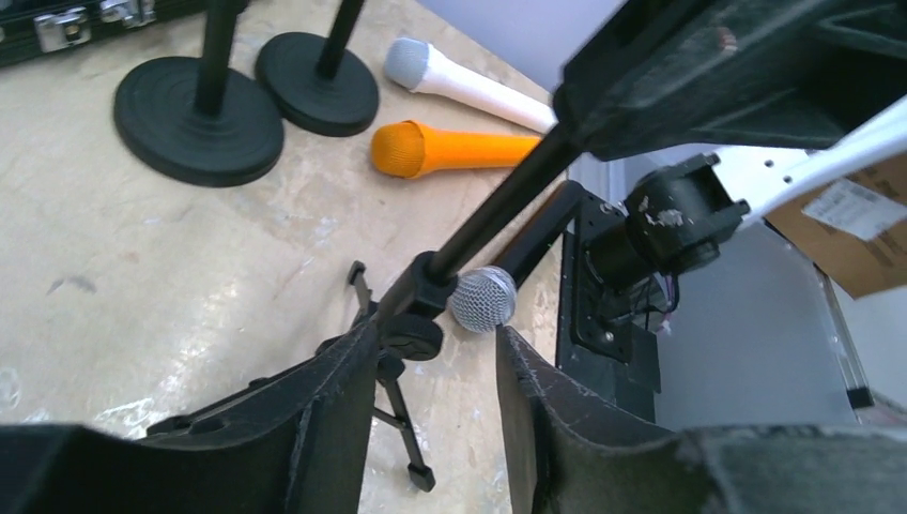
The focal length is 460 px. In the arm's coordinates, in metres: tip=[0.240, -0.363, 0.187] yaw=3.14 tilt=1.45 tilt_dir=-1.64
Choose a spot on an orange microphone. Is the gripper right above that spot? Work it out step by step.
Orange microphone: pixel (417, 150)
Spot straight below the gripper: (435, 336)
Gap right in the image ≈ 0.038 m, after correcting for the viewing angle (in raw pixels, the point is left of the landing spot)
Gap up in the image ≈ 0.226 m
Image right, in the arm's axes = (cos(yaw), sin(yaw)) = (cos(3.14), sin(3.14)) = (-1.000, 0.002)
Image up, in the arm's axes = (-sin(yaw), cos(yaw)) = (-0.002, -1.000)
Move = gap right × image right + gap up × image up = 0.038 × (-1.000, 0.002) + 0.226 × (-0.002, -1.000) = (-0.038, -0.226) m
Goal = tip + move = (0.240, -0.363) + (-0.038, -0.226) = (0.202, -0.589) m
Distance to move = √((-0.038)² + (-0.226)²) = 0.229 m
Lined up (within 0.02 m)? 0.229 ≥ 0.02, so no
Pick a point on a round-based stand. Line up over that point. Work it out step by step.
Round-based stand: pixel (328, 106)
Spot straight below the gripper: (435, 336)
Gap right in the image ≈ -0.036 m
Gap up in the image ≈ 0.265 m
Image right, in the arm's axes = (cos(yaw), sin(yaw)) = (cos(3.14), sin(3.14)) = (-1.000, 0.002)
Image up, in the arm's axes = (-sin(yaw), cos(yaw)) = (-0.002, -1.000)
Move = gap right × image right + gap up × image up = -0.036 × (-1.000, 0.002) + 0.265 × (-0.002, -1.000) = (0.035, -0.265) m
Goal = tip + move = (0.240, -0.363) + (0.035, -0.265) = (0.275, -0.628) m
Distance to move = √(0.035² + (-0.265)²) = 0.267 m
Lined up to begin with (within 0.02 m)? 0.267 ≥ 0.02, so no
